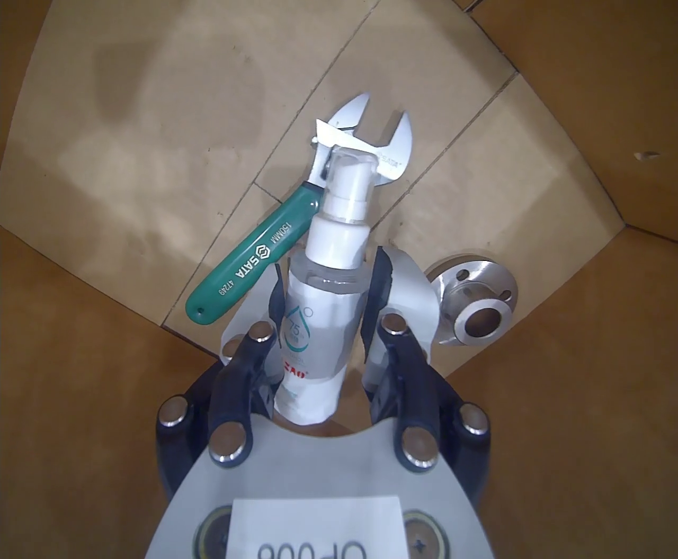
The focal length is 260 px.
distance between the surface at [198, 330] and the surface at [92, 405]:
6.1 cm
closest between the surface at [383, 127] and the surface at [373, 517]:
The surface at [373, 517]
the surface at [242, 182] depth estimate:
12.1 cm
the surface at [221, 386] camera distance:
7.0 cm
